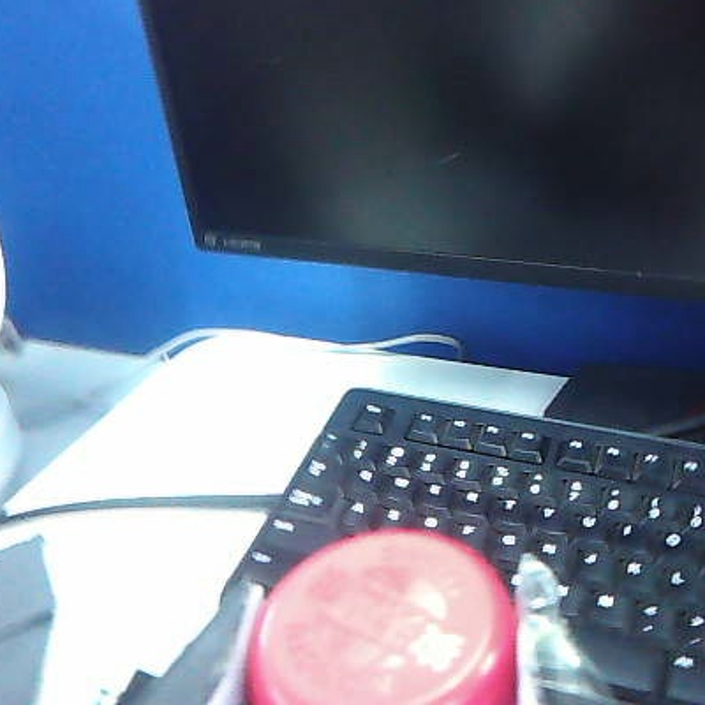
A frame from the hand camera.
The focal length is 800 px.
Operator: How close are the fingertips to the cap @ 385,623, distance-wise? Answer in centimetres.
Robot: 0.6 centimetres
